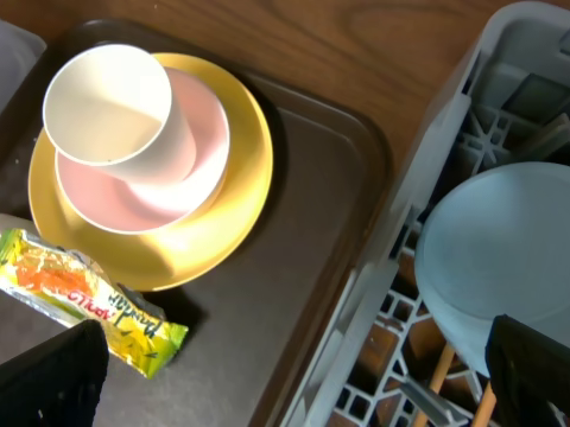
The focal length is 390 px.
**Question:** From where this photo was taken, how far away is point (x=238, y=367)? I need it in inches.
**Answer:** Roughly 10.3 inches from the viewpoint.

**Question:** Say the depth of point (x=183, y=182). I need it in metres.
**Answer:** 0.278 metres from the camera.

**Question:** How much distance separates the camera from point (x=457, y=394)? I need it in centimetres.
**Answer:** The camera is 24.1 centimetres from point (x=457, y=394).

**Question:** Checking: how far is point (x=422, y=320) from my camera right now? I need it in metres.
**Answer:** The depth is 0.256 metres.

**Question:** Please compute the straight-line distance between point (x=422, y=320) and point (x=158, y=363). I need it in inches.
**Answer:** Approximately 6.9 inches.

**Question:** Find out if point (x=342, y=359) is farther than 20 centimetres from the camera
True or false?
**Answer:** false

